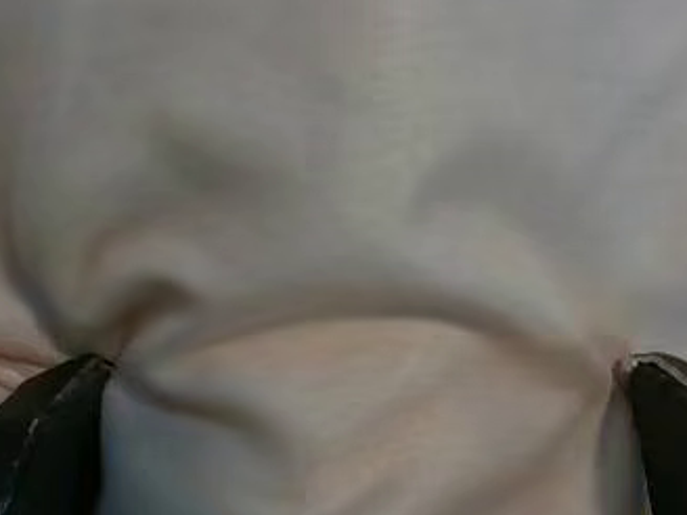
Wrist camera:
1. Tell me the distance between the camera and point (442,120).
9.1 cm.
2. Work out how far point (323,222) is from the camera's viewpoint.
8.8 cm.
3. Give me the range from the camera to point (24,363).
9.7 cm.
4. Roughly how far is point (442,120) from point (424,325) in the actual scene?
2.2 cm.
5. Could you estimate how far point (445,417) is from the camera?
9.5 cm.
6. Can you tell how far point (562,453) is from the camera?
10.2 cm.
7. Point (424,325) — depth?
9.4 cm.
8. How far away does point (474,480) sit from the point where this was shot?
9.5 cm.
